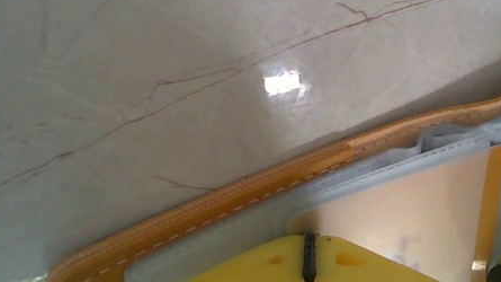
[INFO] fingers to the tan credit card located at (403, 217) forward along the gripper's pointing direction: 10 mm
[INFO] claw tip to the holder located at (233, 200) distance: 25 mm
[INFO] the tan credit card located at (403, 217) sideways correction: 21 mm right
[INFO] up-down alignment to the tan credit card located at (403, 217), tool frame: 3 mm up
